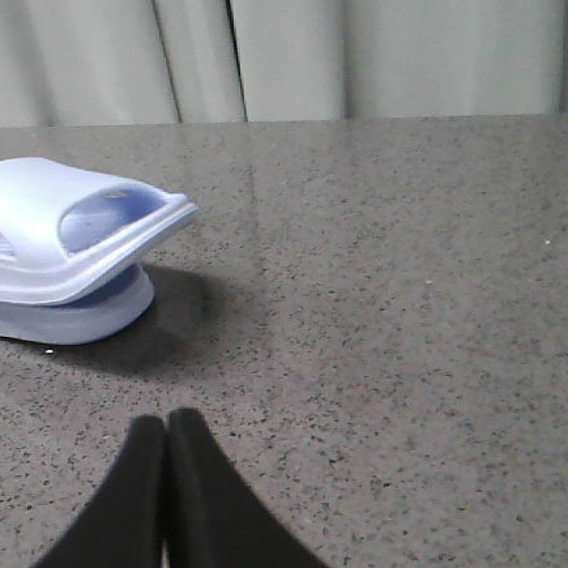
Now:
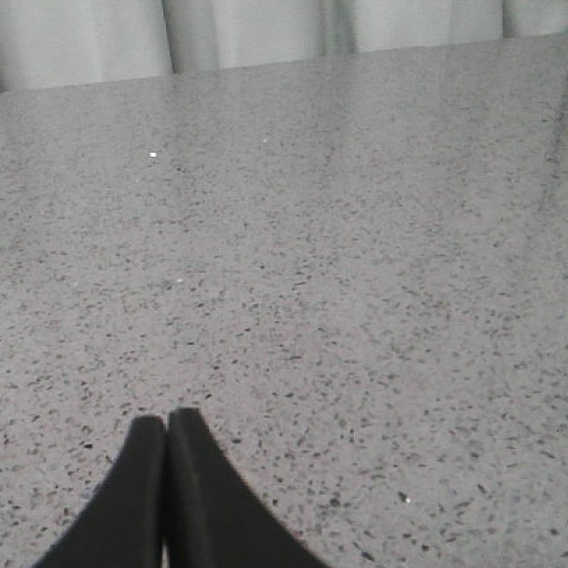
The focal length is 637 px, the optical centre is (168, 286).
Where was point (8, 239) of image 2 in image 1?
[382, 338]
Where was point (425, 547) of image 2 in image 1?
out of view
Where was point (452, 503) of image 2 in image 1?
out of view
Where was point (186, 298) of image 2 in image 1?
out of view
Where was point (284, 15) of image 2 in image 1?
out of view
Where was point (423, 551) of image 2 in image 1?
out of view
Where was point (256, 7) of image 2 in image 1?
out of view
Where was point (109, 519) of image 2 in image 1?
on the gripper
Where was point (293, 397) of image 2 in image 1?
out of view
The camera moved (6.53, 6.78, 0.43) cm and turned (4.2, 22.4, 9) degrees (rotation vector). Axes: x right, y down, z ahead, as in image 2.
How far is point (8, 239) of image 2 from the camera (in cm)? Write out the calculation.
In image 1: (382, 338)
Lens distortion: small
Without the rotation = (382, 338) rotated by (-4.2, -22.4, -9) degrees = (136, 368)
Parallax in y = 368 - 239 = 129 px
Pixels from centre = 368 - 286 = 82 px
Depth = (focal length * move down - pixels from centre * move ahead) / parallax = (637 * 6.78 - 82 * 0.43) / 129 = (4318.86 - 35.26) / 129 = 4283.6 / 129 = 33.2 cm
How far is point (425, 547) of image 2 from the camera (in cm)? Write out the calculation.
In image 1: out of view, so can't triangulate
Depth ~ 15.8 cm
